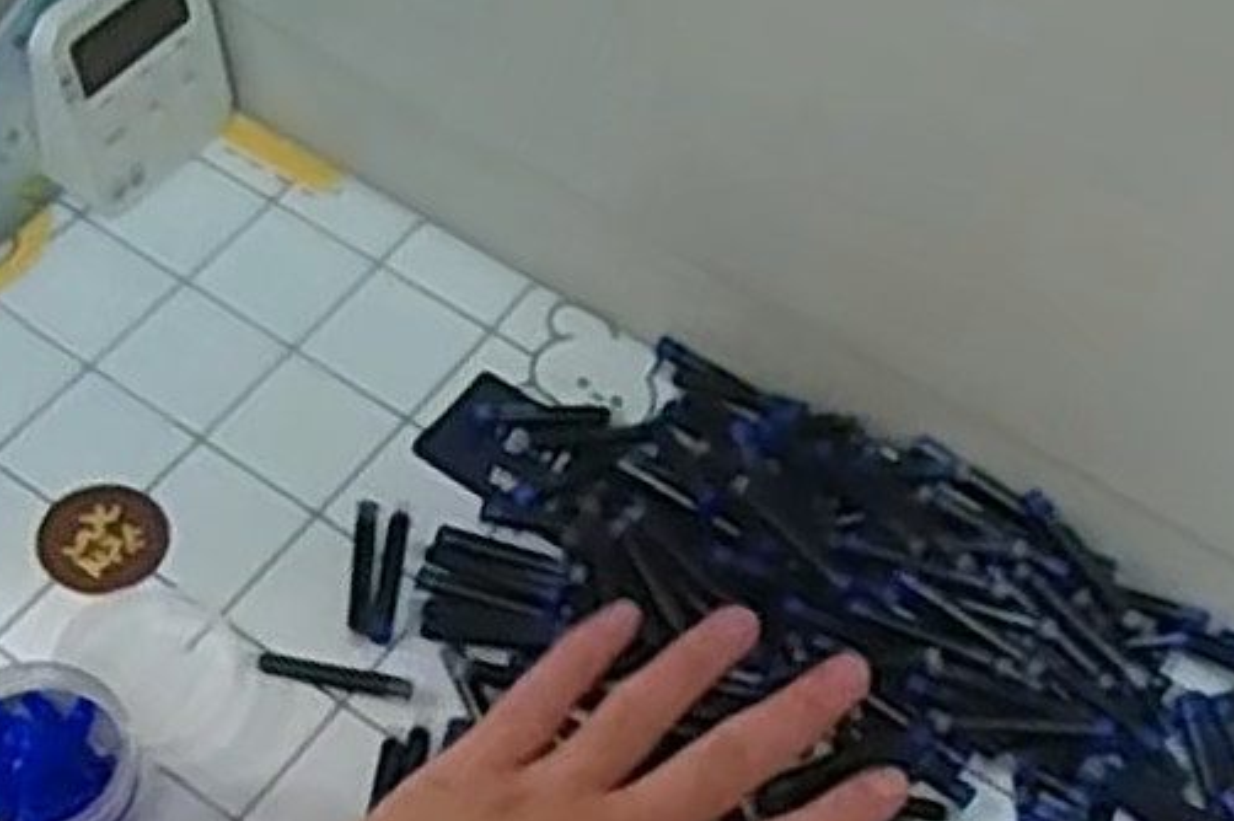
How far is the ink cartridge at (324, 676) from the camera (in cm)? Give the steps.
Edges: (255, 665), (414, 693)
Real span ≈ 4.8 cm
Apparent span = sqrt((414 - 255)^2 + (693 - 665)^2) = 161 px
Focal length ≈ 1820 px
Depth = focal length * real span / apparent span = 1820 * 4.8 / 161 = 54.3 cm
